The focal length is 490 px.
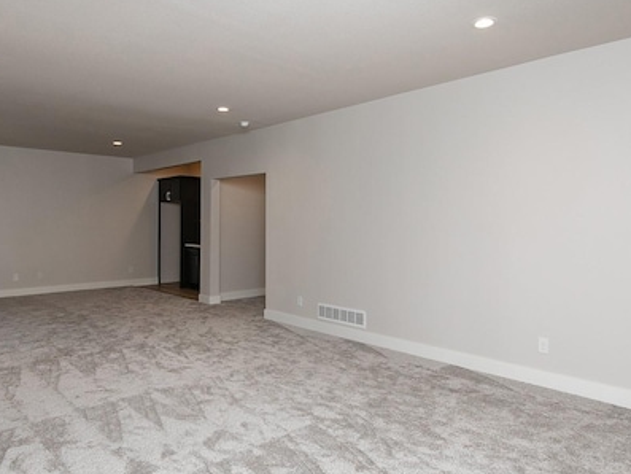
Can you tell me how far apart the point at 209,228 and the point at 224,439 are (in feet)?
17.2

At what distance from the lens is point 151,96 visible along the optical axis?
5.01 m

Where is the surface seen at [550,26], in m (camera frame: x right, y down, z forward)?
(1.57, -1.40, 3.28)

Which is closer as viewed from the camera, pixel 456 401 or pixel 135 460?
pixel 135 460

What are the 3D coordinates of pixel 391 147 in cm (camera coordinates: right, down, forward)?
(79, -93, 508)

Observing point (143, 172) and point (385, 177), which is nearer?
point (385, 177)

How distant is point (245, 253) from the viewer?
8.41 meters

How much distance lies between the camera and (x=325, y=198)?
5835 mm

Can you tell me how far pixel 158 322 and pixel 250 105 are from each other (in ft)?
10.0

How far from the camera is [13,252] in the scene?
8.43 meters

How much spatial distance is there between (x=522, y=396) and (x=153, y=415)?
268 centimetres

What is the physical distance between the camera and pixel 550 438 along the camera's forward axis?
2.97 meters

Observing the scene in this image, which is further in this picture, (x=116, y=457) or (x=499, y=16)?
(x=499, y=16)

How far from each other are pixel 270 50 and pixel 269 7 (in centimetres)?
74

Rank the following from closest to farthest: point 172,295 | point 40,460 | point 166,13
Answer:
point 40,460, point 166,13, point 172,295

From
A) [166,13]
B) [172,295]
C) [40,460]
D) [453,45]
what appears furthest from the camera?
[172,295]

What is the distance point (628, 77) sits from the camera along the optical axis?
3523mm

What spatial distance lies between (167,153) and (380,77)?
5.47 meters

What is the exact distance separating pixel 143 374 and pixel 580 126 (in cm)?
405

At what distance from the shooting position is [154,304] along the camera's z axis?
7.73 meters

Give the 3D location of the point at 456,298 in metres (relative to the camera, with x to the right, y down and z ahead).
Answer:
(1.31, 0.57, 4.54)

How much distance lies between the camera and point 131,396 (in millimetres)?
3597

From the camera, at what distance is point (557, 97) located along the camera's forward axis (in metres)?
3.88
